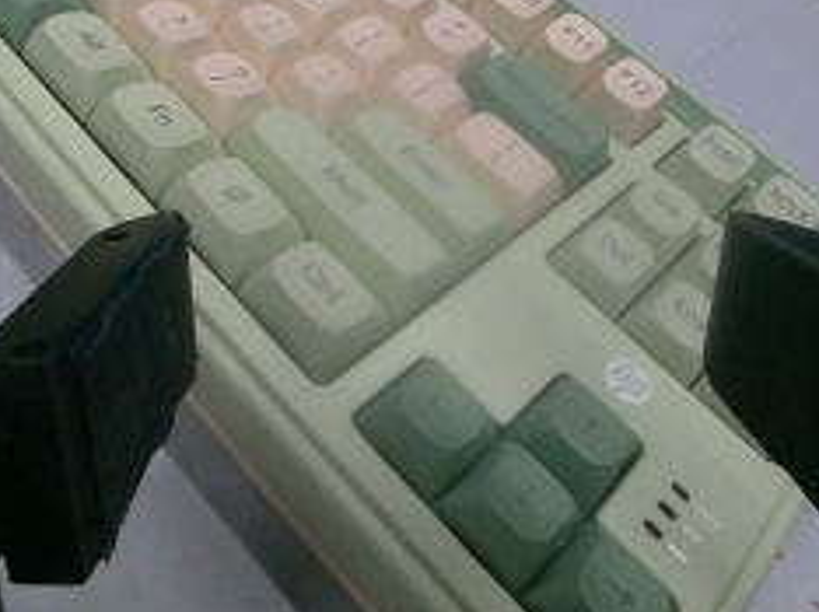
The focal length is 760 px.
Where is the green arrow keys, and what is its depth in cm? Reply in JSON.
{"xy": [509, 456], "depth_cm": 12.2}
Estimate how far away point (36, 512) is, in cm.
6.7
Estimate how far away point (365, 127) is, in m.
0.159
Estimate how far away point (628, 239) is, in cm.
16.0
